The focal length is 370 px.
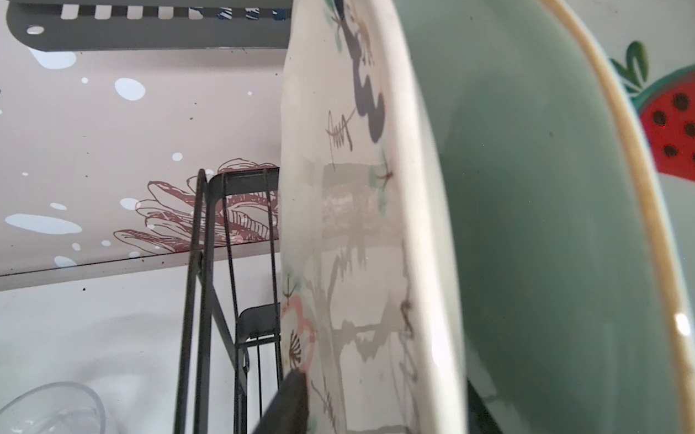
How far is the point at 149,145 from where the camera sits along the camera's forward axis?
400 millimetres

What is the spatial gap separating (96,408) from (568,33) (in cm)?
36.4

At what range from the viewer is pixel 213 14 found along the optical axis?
0.17 meters

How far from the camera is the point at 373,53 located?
0.07m

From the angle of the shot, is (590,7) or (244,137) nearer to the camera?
(590,7)

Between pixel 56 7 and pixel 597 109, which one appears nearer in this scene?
pixel 597 109

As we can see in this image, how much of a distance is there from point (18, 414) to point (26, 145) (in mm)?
221

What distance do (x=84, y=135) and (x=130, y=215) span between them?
0.356ft

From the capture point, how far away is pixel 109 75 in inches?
13.42

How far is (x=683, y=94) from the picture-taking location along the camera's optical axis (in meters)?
0.10

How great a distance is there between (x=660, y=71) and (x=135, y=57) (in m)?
0.38

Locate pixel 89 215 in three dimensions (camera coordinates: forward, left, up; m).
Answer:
(0.446, 0.291, 0.005)

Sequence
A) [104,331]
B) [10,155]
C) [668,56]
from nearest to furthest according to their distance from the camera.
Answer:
[668,56], [10,155], [104,331]

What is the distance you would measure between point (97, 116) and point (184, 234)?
0.565 feet

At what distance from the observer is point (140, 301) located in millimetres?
445

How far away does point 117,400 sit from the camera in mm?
386

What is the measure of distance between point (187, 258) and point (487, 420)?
486 mm

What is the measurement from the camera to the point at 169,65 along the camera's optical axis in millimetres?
344

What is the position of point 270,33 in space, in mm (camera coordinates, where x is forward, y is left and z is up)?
(185, 39, 89)

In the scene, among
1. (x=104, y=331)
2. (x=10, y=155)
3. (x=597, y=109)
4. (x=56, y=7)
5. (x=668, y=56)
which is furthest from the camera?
(x=104, y=331)

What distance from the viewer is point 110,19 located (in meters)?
0.17

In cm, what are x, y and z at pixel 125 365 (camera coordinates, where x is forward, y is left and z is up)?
(40.4, 21.8, -13.4)

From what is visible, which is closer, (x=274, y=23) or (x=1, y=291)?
(x=274, y=23)
